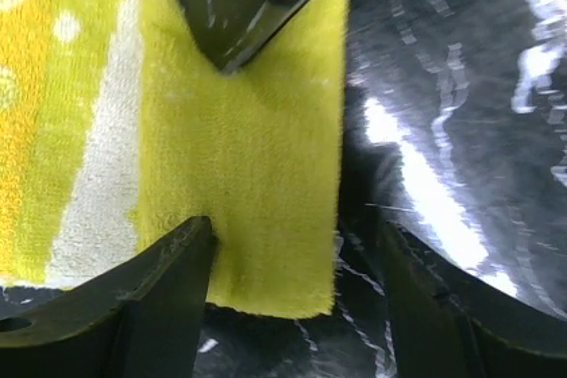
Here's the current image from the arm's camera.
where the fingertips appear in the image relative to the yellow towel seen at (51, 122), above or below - below
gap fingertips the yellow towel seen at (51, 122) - 8 cm
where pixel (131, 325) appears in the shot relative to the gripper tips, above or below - below
